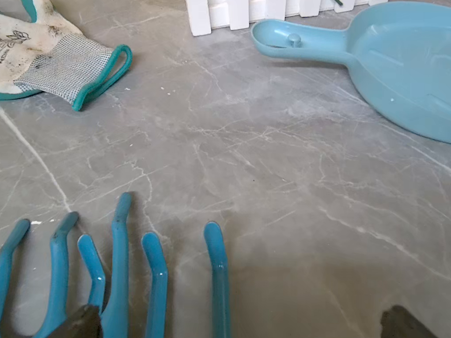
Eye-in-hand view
Input: Which side would I find the handle on relative to my fingers, left or right?
Output: Right
Input: On the wrist camera, does the arm need to shift up or down to be pointed dead at the handle?
Output: Up
Input: What is the depth gap between the gripper fingertips and the handle, along the approach direction only (millimeters)?
Output: 180 mm
